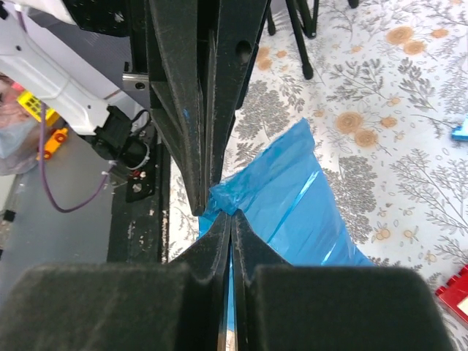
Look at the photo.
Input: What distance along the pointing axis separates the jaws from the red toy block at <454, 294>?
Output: 0.8 cm
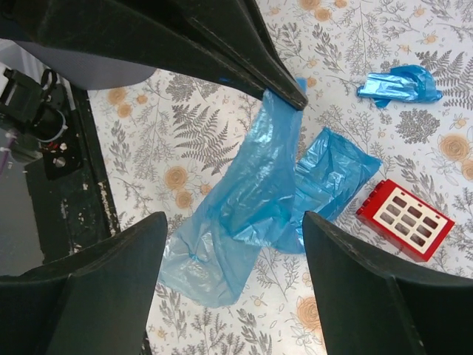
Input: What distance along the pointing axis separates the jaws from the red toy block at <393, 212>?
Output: 13.2 cm
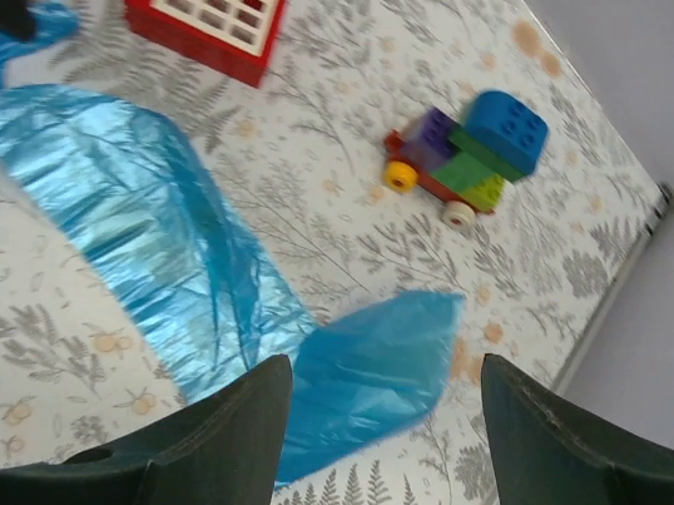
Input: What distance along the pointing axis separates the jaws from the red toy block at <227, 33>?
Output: 28.8 cm
